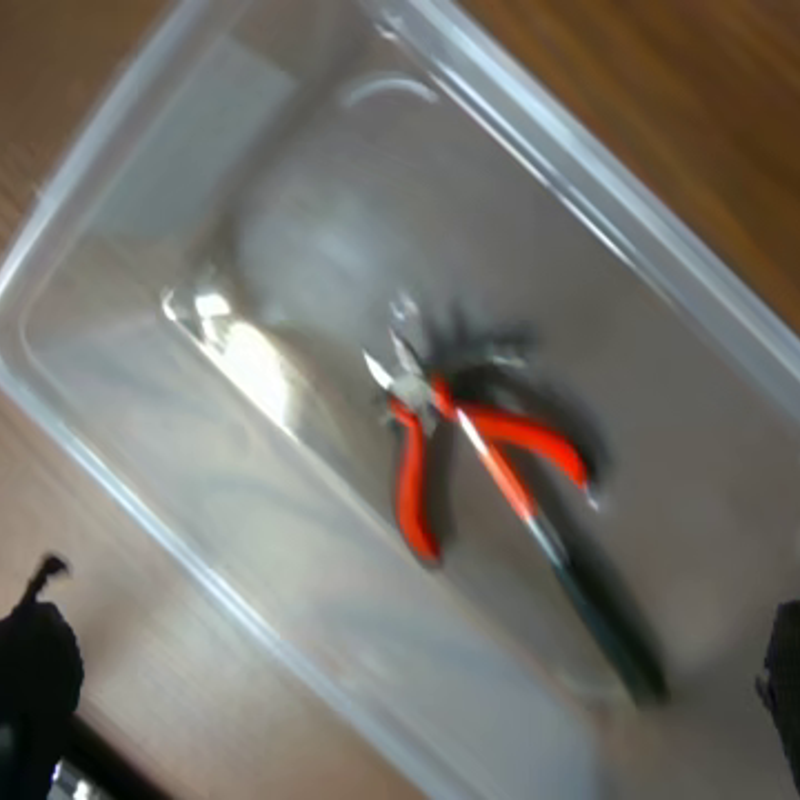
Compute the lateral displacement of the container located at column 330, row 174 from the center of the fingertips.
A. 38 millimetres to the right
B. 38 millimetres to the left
B

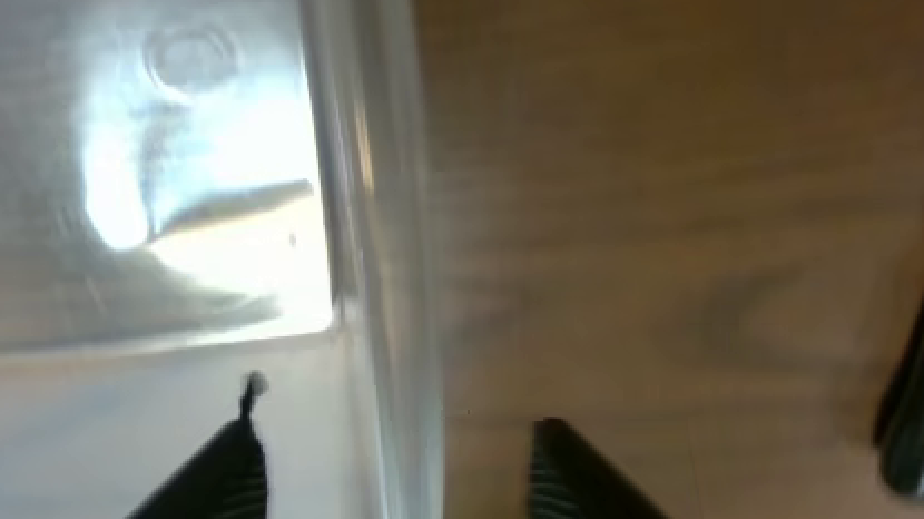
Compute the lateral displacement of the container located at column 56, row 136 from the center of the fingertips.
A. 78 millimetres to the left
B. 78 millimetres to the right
A

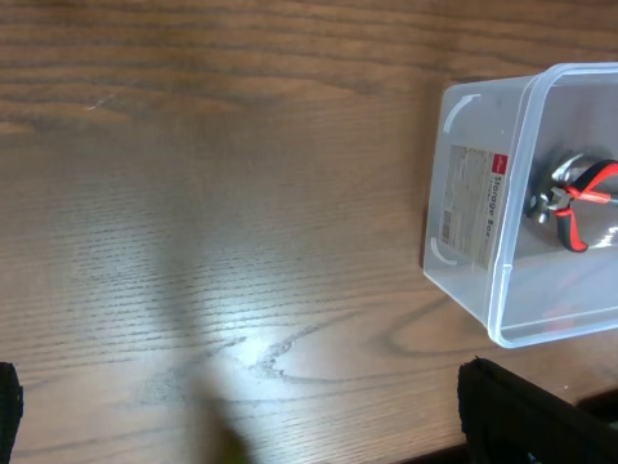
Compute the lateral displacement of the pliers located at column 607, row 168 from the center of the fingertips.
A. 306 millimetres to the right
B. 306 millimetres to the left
A

